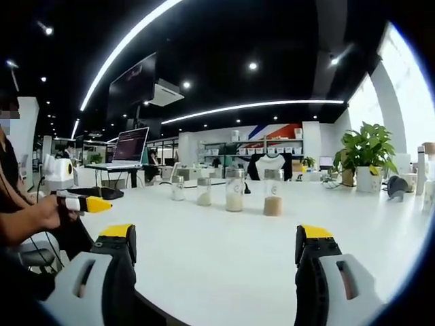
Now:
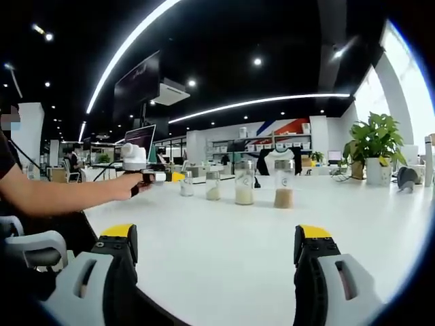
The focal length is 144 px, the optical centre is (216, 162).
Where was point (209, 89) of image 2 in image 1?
[203, 91]
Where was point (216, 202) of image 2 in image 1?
[207, 207]
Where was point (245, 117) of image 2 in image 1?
[238, 121]
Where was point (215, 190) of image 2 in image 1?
[206, 196]
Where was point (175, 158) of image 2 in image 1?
[166, 159]
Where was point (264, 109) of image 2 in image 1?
[256, 113]
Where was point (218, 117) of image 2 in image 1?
[211, 119]
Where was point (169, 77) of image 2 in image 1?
[164, 78]
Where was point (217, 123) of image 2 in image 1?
[210, 126]
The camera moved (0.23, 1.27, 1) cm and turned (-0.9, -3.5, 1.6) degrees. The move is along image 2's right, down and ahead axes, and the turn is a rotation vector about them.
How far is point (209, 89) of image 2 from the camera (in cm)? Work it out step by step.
Same point in image 1: (203, 91)
Lens distortion: too large to triangulate
Depth ≈ 365.7 cm
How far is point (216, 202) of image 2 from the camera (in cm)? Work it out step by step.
Same point in image 1: (207, 207)
Lens distortion: small
With the camera's turn undone = (207, 207) rotated by (0.9, 3.5, -1.6) degrees = (217, 205)
Parallax in y = 205 - 202 = 3 px, too small to triangulate
Depth ≈ 42.3 cm
